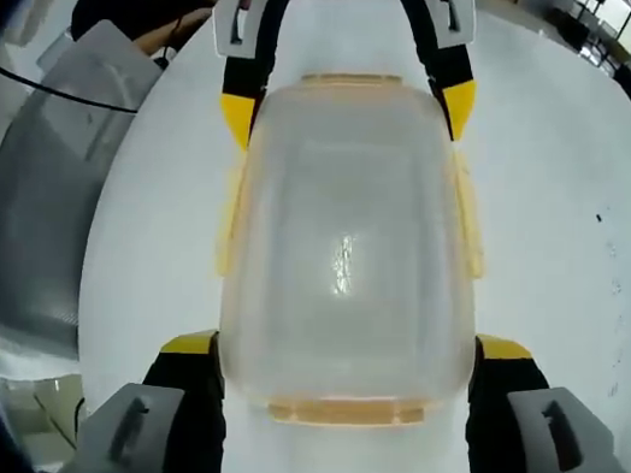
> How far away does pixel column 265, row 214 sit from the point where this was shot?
Around 18.9 cm.
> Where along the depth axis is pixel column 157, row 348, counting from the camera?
Around 17.0 cm.
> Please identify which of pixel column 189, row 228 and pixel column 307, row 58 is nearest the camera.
Pixel column 189, row 228.
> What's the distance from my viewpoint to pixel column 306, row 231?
Around 18.1 cm.
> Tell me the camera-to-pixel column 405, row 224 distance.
Around 17.3 cm.
